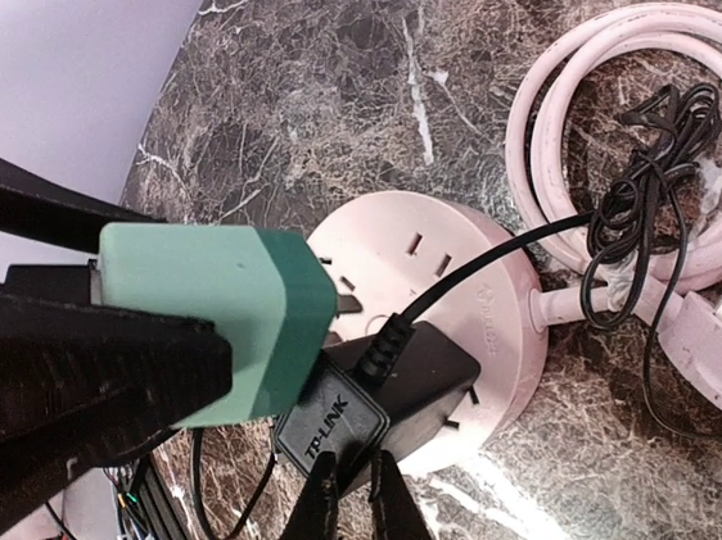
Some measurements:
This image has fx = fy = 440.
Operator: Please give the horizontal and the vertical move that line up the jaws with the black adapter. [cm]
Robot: left: 0.2, up: 1.4
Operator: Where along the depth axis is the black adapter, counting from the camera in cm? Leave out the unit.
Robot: 9.1
